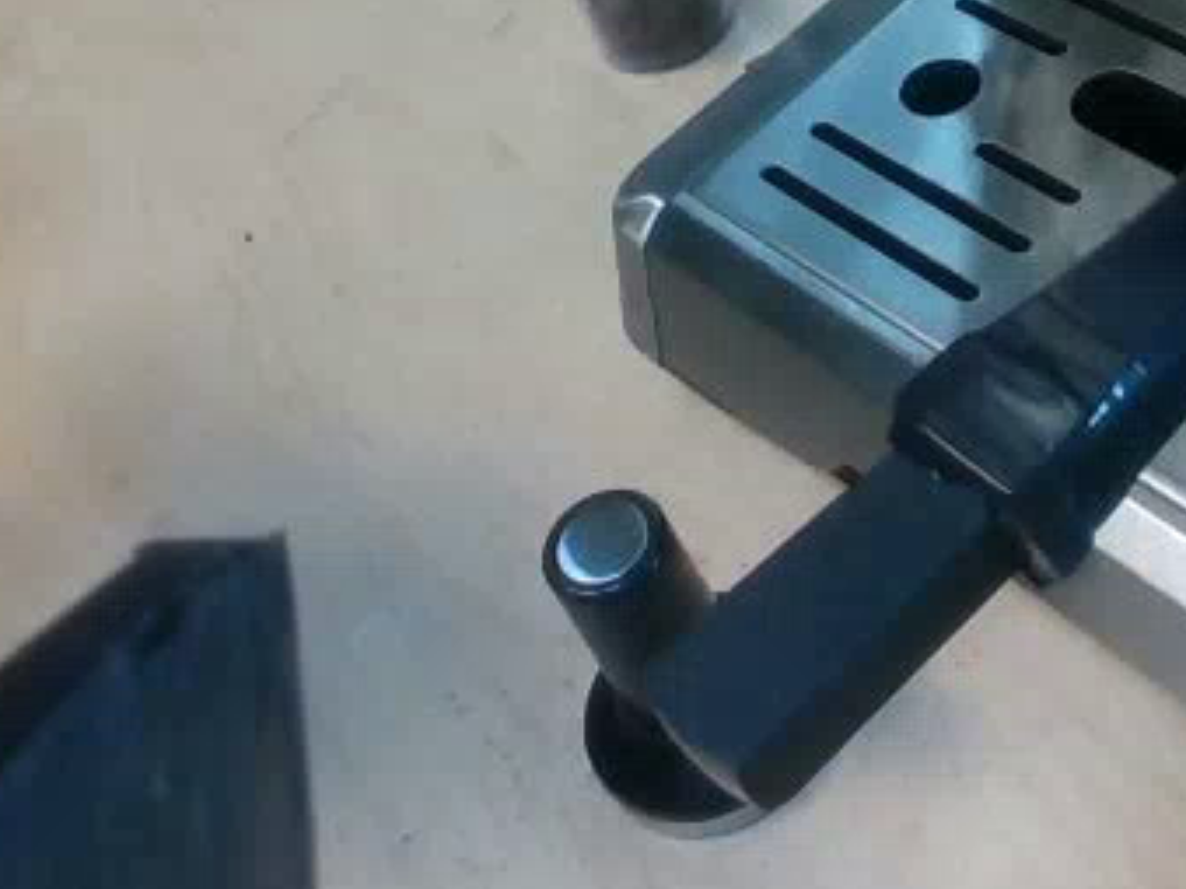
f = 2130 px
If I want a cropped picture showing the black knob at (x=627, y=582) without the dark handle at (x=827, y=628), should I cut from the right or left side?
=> right
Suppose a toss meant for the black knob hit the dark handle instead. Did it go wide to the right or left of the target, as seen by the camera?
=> right
